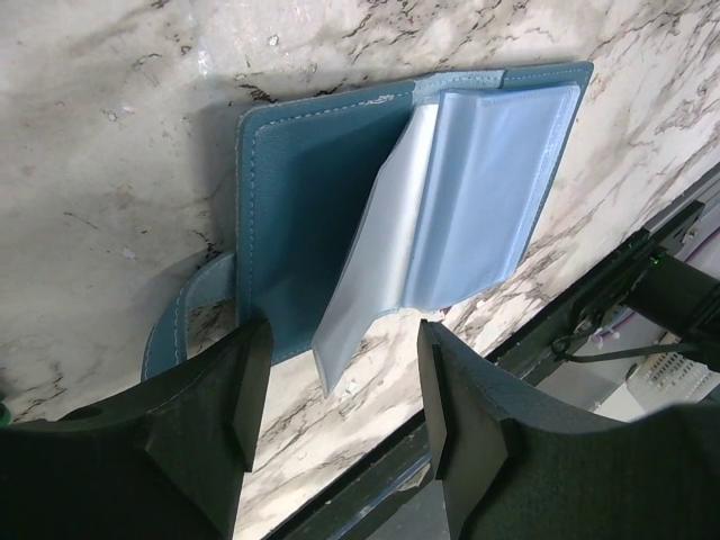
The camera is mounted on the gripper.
How far is the spot at pixel (672, 262) from where the picture was taken, in inches?
15.9
Need depth of the spot at pixel (500, 230) from the camera. I need it in inches.
7.7
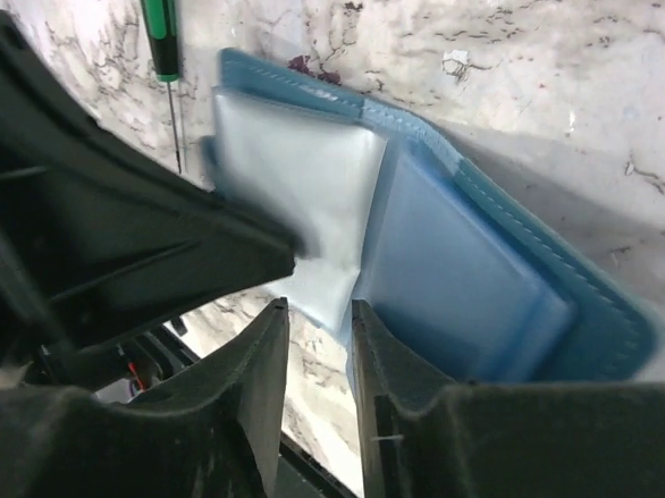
How far is the spot at pixel (423, 172) from where the picture was taken, in inches?
4.8
Need depth of the spot at pixel (572, 356) from the camera. I need it in inches.
4.2
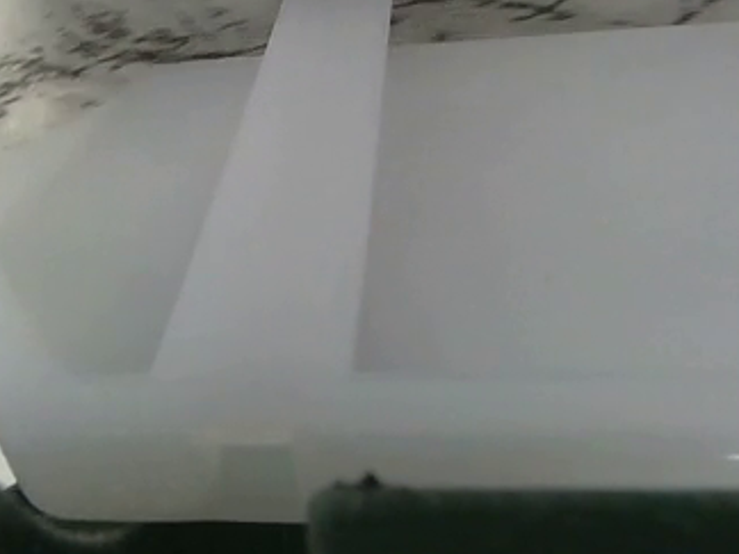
How far is the spot at pixel (147, 37) from where the picture was taken, in inches?
4.9
Need depth of the spot at pixel (692, 119) from the camera. I need it in inches.
3.9
